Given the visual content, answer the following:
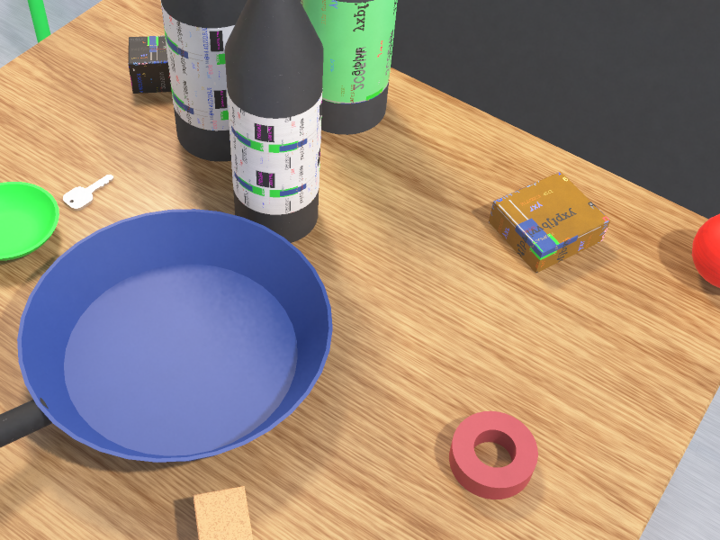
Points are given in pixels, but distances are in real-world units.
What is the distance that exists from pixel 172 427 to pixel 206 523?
0.096 m

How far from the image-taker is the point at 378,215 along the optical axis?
2.952 feet

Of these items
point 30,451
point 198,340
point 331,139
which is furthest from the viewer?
point 331,139

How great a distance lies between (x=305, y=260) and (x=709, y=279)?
0.351 metres

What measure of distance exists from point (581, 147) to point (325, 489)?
2.289 feet

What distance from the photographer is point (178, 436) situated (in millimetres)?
739

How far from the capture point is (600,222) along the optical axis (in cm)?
87.0

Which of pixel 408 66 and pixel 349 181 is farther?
pixel 408 66

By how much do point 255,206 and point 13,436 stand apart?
10.80 inches

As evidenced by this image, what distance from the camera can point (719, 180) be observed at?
3.834 ft

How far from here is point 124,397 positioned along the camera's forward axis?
75.8 cm

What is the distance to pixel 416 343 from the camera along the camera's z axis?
31.94 inches

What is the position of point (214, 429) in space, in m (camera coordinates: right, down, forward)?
(-0.111, 0.122, 0.745)

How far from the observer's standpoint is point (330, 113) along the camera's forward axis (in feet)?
3.105

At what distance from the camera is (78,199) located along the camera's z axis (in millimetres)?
887

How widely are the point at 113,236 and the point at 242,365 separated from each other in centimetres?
15.7

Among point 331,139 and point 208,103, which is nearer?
point 208,103

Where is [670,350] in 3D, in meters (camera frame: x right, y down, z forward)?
(0.261, 0.068, 0.821)

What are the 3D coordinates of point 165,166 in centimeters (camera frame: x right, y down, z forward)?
(-18.4, -9.8, 92.3)

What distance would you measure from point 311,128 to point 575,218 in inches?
10.11

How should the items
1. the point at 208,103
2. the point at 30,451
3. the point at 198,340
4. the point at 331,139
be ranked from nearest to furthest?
1. the point at 30,451
2. the point at 198,340
3. the point at 208,103
4. the point at 331,139

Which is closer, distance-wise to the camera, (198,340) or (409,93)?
(198,340)

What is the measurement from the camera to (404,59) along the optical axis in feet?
4.401
